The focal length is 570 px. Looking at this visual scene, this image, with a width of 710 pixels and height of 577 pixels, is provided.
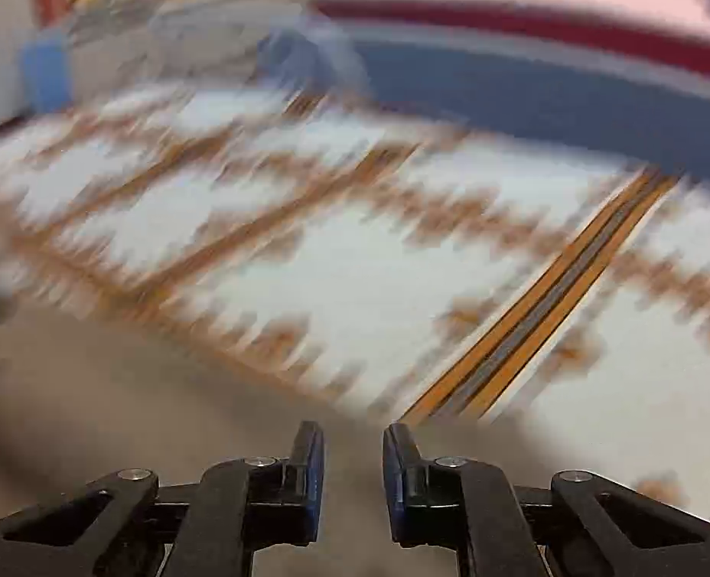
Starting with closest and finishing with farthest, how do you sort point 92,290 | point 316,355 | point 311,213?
point 316,355, point 92,290, point 311,213

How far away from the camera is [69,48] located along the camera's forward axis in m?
1.606

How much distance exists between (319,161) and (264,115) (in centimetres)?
14.0

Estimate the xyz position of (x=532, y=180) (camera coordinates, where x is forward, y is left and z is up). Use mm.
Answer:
(395, -128, 78)

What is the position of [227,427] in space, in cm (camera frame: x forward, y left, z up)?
(20.5, 4.7, -5.2)

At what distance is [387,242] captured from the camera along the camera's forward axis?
0.336 m

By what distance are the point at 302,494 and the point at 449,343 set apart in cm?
17.6

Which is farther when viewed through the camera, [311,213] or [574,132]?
[574,132]

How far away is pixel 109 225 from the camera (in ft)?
1.256

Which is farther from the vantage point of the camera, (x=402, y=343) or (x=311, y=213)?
(x=311, y=213)

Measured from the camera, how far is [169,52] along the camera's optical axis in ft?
6.243

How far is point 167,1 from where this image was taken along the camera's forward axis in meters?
1.931

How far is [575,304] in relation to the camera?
27.5cm

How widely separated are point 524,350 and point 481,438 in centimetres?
6.1

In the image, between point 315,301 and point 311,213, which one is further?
point 311,213

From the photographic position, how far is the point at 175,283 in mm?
315

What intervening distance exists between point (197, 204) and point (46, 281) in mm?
122

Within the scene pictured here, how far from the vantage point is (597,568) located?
2.48 inches

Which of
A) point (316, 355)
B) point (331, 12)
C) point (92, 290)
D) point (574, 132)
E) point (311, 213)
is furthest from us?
point (331, 12)

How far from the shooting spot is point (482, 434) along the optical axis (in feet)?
0.686

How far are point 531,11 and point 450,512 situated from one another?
1.058 m

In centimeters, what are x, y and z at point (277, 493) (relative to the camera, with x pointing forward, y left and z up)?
(9.1, 1.3, -3.4)

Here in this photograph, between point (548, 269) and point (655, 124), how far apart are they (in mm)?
711
